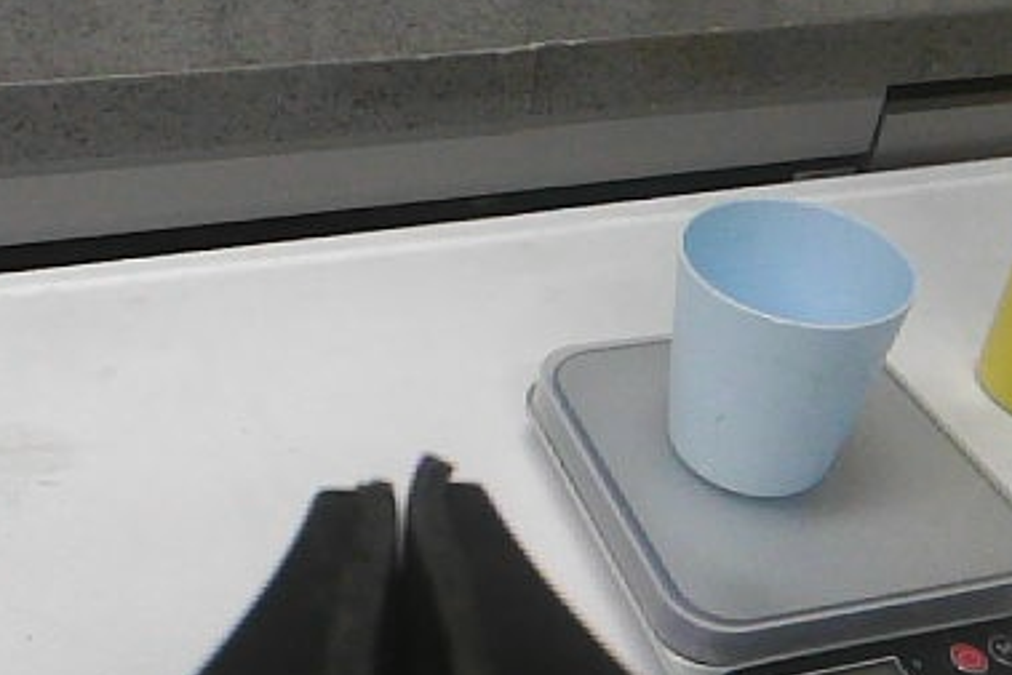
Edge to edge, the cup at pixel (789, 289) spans 0.064 metres.
